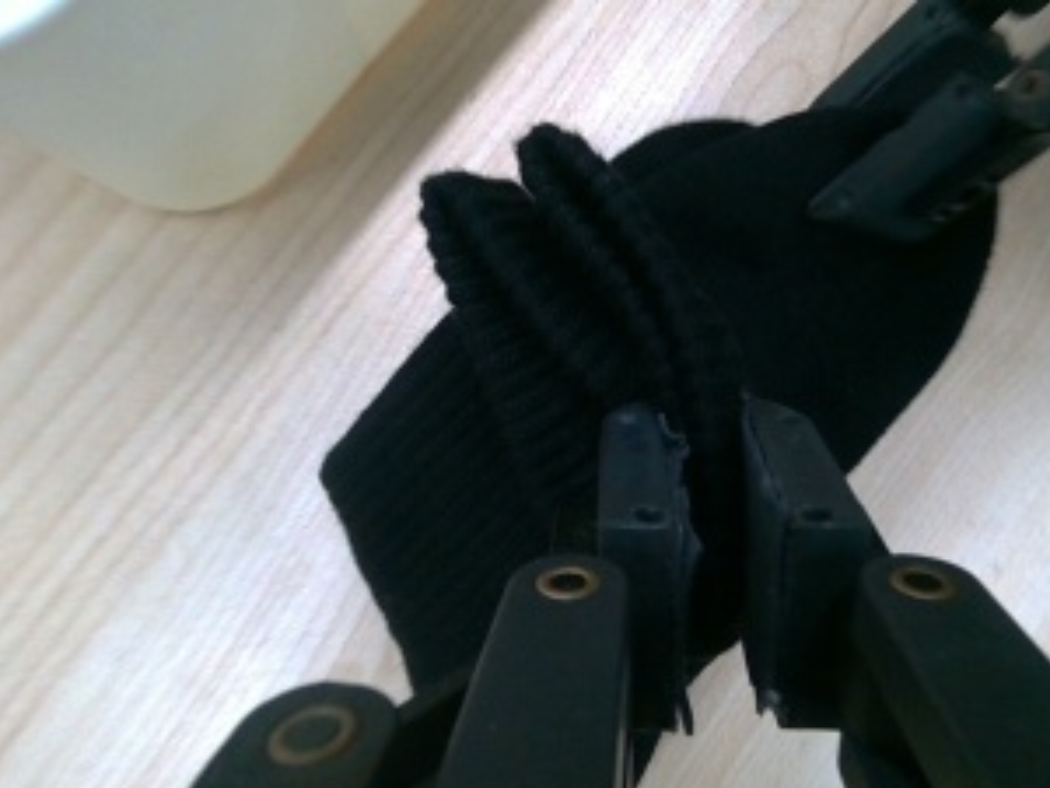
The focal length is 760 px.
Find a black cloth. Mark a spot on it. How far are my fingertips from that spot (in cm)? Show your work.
Where the fingertips would meet: at (692, 464), depth ≈ 11.2 cm
Black cloth: at (652, 285), depth ≈ 11.3 cm
Ahead = object depth − fingertip depth = 11.3 − 11.2 = 0.1 cm
Right of the fingertips ≈ -0.6 cm
Down from the fingertips ≈ -2.7 cm
Straight-line distance = √(ahead² + right² + down²) = √(0.1² + (-0.6)² + (-2.7)²) = 2.8 cm
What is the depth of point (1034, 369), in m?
0.180
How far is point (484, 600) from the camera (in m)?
0.140
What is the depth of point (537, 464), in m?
0.125
